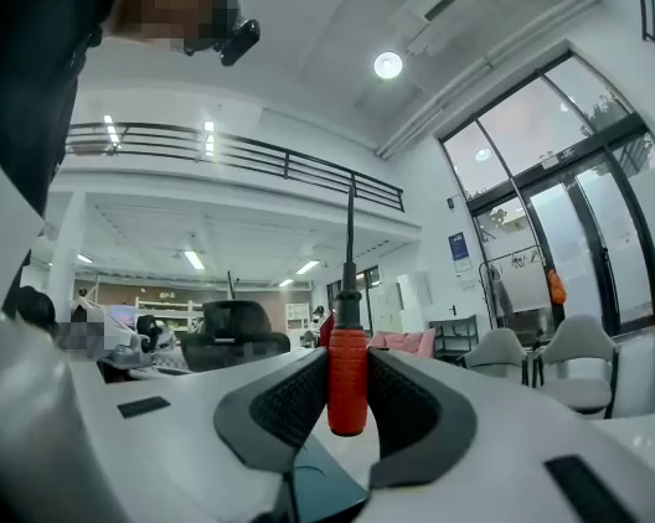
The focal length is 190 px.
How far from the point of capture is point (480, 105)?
2264mm

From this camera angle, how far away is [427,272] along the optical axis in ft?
10.74

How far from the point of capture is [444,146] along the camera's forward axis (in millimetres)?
3173

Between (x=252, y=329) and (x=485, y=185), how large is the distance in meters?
3.88

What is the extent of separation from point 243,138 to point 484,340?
152.28 inches

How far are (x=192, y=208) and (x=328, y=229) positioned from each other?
195.6 cm

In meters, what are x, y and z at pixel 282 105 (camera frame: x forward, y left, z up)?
(3.055, 0.987, 3.082)

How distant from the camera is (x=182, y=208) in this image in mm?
2000

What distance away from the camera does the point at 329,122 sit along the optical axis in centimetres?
344.3

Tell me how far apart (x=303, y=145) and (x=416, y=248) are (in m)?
3.05

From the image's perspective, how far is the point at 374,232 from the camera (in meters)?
3.08

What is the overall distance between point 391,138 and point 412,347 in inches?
168.84

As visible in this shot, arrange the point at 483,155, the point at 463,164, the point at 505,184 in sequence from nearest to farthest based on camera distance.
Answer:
1. the point at 505,184
2. the point at 483,155
3. the point at 463,164

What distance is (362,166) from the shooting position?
376.4 cm

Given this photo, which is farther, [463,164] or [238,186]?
[463,164]

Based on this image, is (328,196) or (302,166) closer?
(328,196)

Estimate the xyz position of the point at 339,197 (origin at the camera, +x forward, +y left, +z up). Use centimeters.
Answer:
(273.8, -16.8, 97.1)

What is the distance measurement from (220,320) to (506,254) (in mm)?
3544

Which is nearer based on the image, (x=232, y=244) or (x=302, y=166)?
(x=302, y=166)

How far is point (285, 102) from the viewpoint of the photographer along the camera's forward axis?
3.06 m

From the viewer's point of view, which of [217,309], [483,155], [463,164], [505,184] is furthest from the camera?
[463,164]

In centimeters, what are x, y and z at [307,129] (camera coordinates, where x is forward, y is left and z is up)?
(343.8, 49.1, 276.7)

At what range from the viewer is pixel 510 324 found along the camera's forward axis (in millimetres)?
1924
